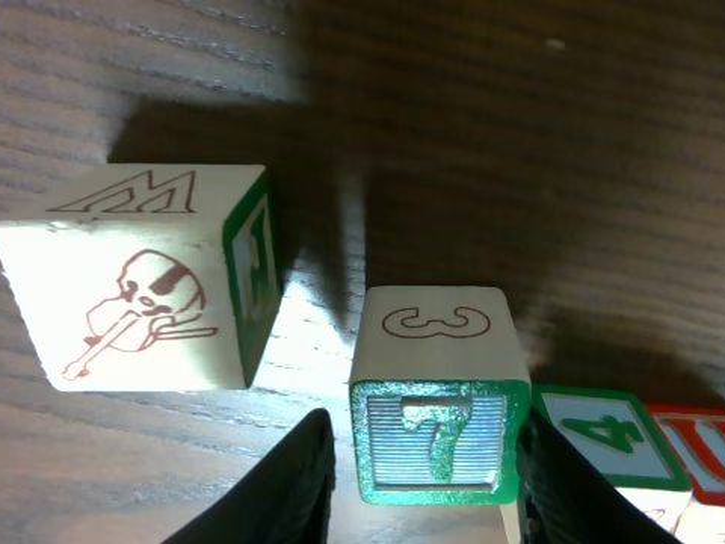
the green-trimmed block at (x=598, y=416) horizontal side vs hand: right
